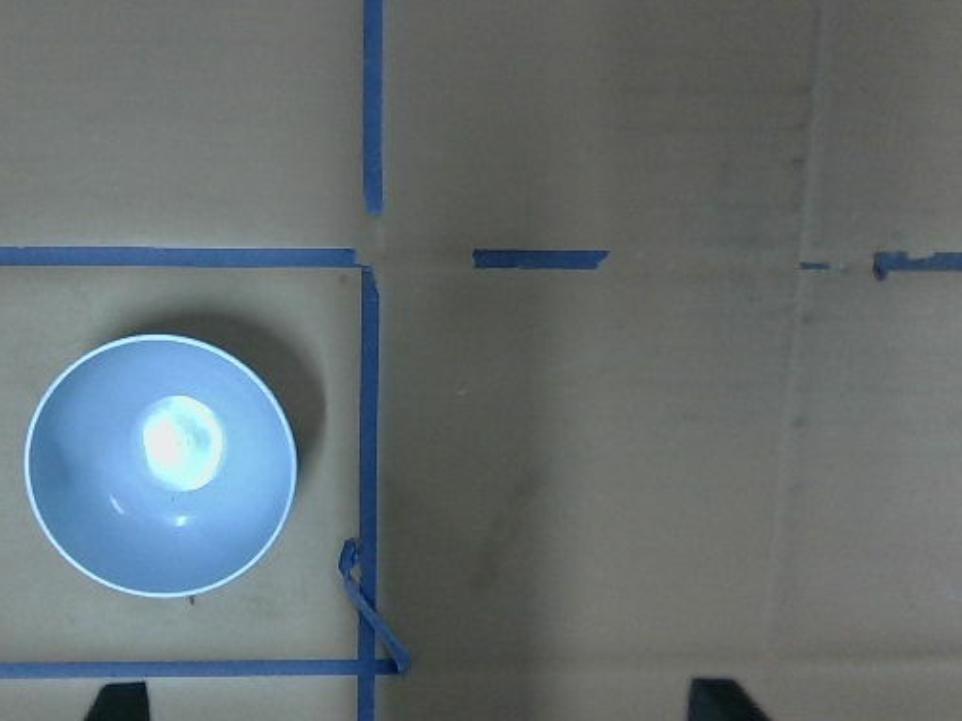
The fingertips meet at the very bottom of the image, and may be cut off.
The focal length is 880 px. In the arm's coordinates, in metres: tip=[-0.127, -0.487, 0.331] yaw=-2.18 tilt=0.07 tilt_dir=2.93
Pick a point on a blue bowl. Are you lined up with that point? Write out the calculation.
Blue bowl: pixel (161, 465)
Spot straight below the gripper: (362, 375)
Error right in the picture: about -0.112 m
Error up in the picture: about -0.049 m
Picture right, in the arm's axes = (cos(yaw), sin(yaw)) = (cos(-2.18), sin(-2.18)) = (-0.572, -0.820)
Picture up, in the arm's axes = (-sin(yaw), cos(yaw)) = (0.820, -0.572)
Move = error right * picture right + error up * picture up = -0.112 * (-0.572, -0.820) + (-0.049) * (0.820, -0.572) = (0.024, 0.120) m
Goal = tip + move = (-0.127, -0.487) + (0.024, 0.120) = (-0.103, -0.367) m
Length of the move = sqrt(0.024^2 + 0.120^2) = 0.122 m
Lined up (within 0.02 m)? 0.122 >= 0.02, so no
